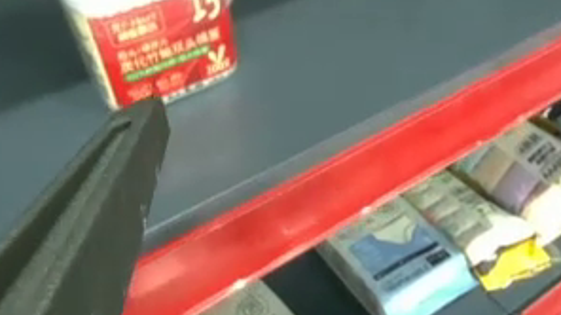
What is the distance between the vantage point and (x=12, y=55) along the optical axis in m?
0.446

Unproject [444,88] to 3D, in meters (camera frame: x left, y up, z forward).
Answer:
(-0.099, 0.042, 0.373)

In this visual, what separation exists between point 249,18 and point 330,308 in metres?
0.430

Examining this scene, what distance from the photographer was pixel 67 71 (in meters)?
0.425

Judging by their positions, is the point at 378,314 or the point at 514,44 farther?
the point at 378,314

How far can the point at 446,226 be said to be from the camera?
2.552ft

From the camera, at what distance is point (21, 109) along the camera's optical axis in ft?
1.314

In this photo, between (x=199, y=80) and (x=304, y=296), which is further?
(x=304, y=296)

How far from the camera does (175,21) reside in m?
0.358

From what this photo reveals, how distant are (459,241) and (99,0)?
555 mm

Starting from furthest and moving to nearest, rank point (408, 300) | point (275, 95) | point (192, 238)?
point (408, 300)
point (275, 95)
point (192, 238)

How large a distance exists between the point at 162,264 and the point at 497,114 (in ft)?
0.744

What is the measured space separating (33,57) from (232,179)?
19.2 cm

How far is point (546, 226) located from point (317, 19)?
19.10 inches

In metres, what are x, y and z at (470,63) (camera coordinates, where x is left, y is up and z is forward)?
(-0.119, 0.059, 0.383)

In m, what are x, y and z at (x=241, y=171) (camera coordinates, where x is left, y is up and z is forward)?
(0.020, -0.008, 0.337)

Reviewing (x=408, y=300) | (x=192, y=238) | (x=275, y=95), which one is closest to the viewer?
(x=192, y=238)

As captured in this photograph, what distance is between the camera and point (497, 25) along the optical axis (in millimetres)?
414

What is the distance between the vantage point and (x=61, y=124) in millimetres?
384

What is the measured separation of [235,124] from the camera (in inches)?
14.43

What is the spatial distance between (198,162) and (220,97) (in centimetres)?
5.7

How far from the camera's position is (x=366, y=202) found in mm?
363

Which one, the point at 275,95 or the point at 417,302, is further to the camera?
the point at 417,302
